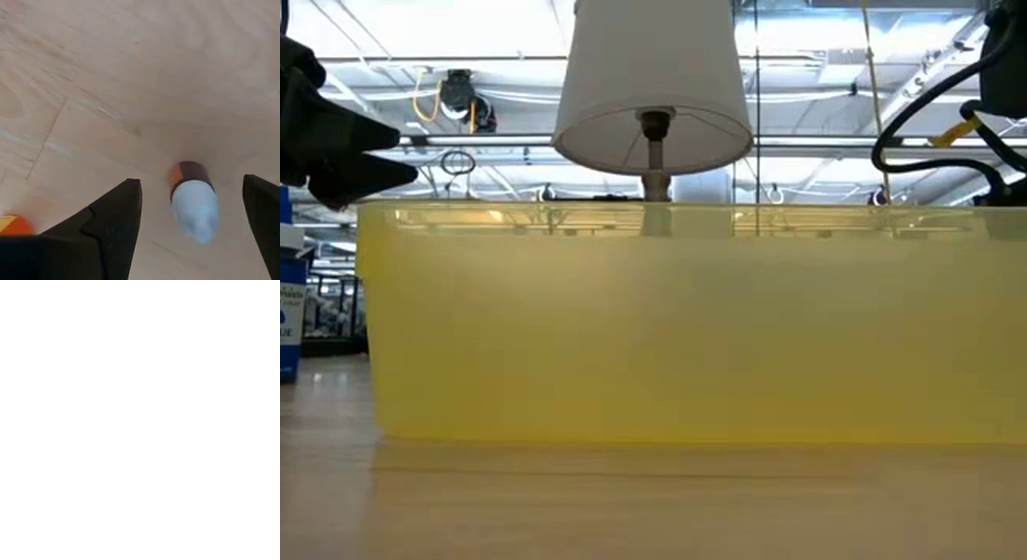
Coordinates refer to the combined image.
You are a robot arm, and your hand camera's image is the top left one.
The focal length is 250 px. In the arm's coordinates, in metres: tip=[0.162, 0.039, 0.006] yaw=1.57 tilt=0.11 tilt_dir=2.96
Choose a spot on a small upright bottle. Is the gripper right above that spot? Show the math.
Small upright bottle: at (193, 204)
Where the gripper would land: (193, 183)
Error right in the picture ~ -0.001 m
Error up in the picture ~ -0.004 m
Picture right, in the arm's axes = (cos(yaw), sin(yaw)) = (cos(1.57), sin(1.57)) = (0.001, 1.000)
Picture up, in the arm's axes = (-sin(yaw), cos(yaw)) = (-1.000, 0.001)
Move = error right * picture right + error up * picture up = -0.001 * (0.001, 1.000) + (-0.004) * (-1.000, 0.001) = (0.004, -0.001) m
Goal = tip + move = (0.162, 0.039) + (0.004, -0.001) = (0.166, 0.038) m
Length of the move = sqrt(0.004**2 + (-0.001)**2) = 0.004 m
Lined up (within 0.02 m)? 0.004 < 0.02, so yes
